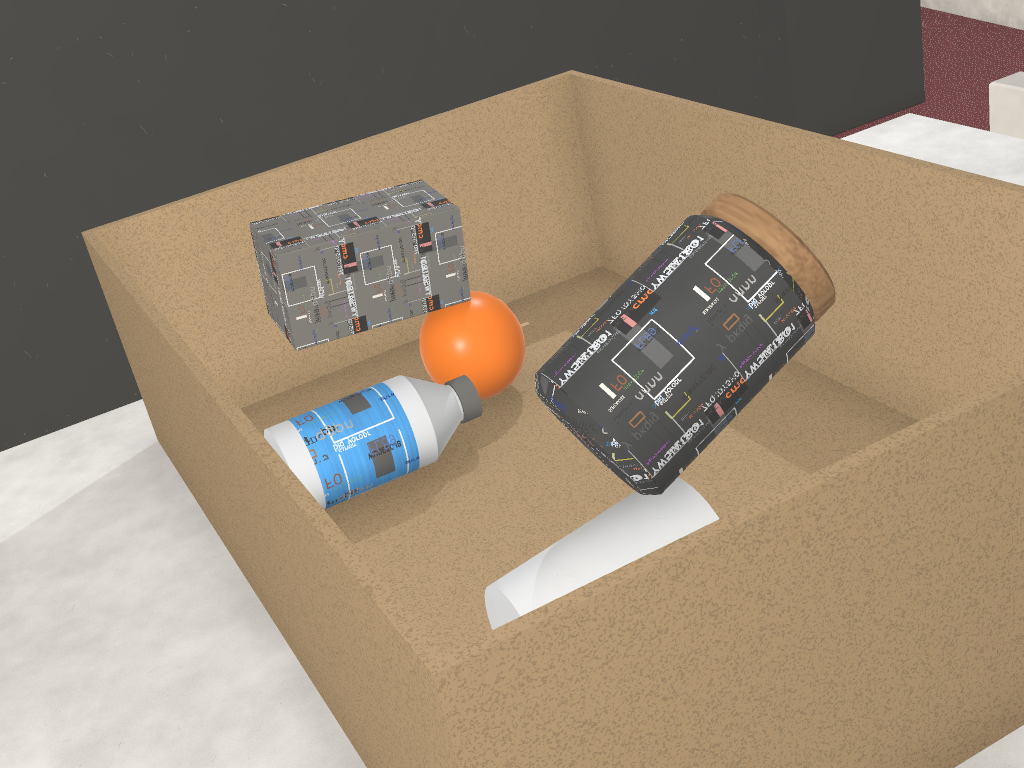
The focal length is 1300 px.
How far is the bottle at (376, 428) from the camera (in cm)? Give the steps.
True size ≈ 6.0 cm
Opposite edges: (361, 391), (396, 478)
Apparent size = sqrt((396 - 361)^2 + (478 - 391)^2) = 94 px
Depth = focal length * true size / apparent size = 1300 * 6.0 / 94 = 83.0 cm
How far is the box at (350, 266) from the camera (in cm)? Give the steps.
True size ≈ 13.8 cm
Opposite edges: (263, 289), (462, 238)
Apparent size = sqrt((462 - 263)^2 + (289 - 238)^2) = 205 px
Depth = focal length * true size / apparent size = 1300 * 13.8 / 205 = 87.5 cm
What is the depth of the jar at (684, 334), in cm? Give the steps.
True size ≈ 8.0 cm
Opposite edges: (627, 279), (751, 399)
Apparent size = sqrt((751 - 627)^2 + (399 - 279)^2) = 173 px
Depth = focal length * true size / apparent size = 1300 * 8.0 / 173 = 60.1 cm
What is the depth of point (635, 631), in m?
0.439
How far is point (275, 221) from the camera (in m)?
0.872
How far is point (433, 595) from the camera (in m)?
0.730
